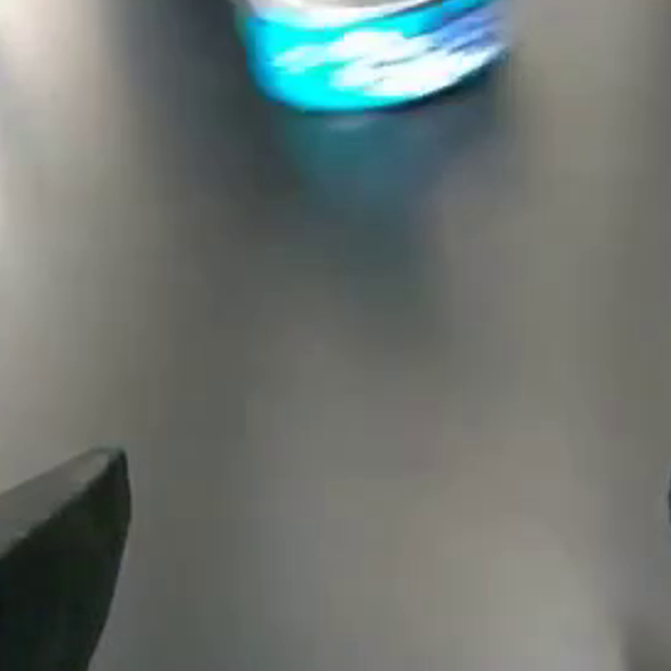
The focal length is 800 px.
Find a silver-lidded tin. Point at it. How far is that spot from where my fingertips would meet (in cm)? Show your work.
Where the fingertips would meet: pixel (405, 478), depth ≈ 11.0 cm
Silver-lidded tin: pixel (355, 11), depth ≈ 23.6 cm
Forward = object depth - fingertip depth = 23.6 - 11.0 = 12.6 cm
Right of the fingertips ≈ -0.3 cm
Down from the fingertips ≈ -11.7 cm
Total distance = √(forward² + right² + down²) = √(12.6² + (-0.3)² + (-11.7)²) = 17.2 cm
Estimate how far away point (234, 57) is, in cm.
29.5
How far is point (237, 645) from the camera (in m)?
0.145
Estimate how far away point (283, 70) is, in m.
0.259
